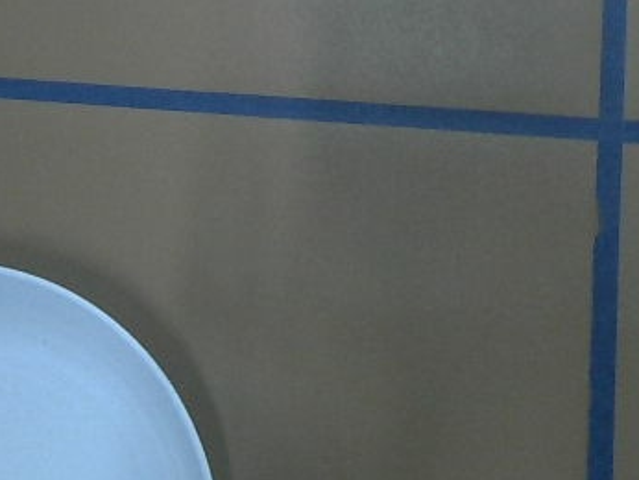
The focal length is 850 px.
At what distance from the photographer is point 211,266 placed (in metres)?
0.362

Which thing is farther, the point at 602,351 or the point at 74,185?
the point at 74,185

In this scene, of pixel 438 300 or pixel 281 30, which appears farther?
pixel 281 30

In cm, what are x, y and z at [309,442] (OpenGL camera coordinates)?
(-0.4, -8.1, -34.6)

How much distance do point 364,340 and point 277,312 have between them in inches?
1.48

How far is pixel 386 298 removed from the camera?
0.354 metres

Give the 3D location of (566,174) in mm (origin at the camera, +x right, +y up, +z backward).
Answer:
(103, 27, -360)

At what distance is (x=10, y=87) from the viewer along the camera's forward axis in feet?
1.254

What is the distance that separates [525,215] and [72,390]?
20.1 cm

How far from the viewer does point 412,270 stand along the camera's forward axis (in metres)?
0.356

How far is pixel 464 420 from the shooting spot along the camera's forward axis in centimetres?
34.4

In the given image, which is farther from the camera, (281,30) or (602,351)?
(281,30)

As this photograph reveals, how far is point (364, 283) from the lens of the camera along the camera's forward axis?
356 mm

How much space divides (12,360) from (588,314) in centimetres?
23.8

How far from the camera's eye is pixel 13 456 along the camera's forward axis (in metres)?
0.348

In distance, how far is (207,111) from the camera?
37.4cm

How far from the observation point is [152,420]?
342 mm

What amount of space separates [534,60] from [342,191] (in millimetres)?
101

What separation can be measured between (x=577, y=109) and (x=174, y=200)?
17.6cm

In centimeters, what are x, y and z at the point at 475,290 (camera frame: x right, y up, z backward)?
(6.4, -2.1, -35.3)

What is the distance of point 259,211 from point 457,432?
12.2cm
